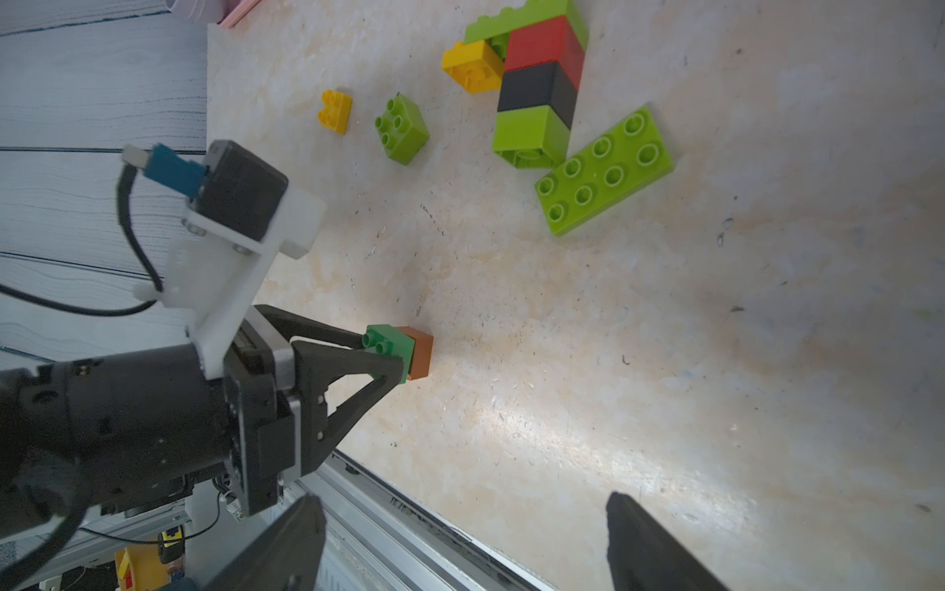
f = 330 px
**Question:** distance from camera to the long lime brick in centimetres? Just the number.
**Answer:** 16.9

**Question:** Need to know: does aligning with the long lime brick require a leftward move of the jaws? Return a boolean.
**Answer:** False

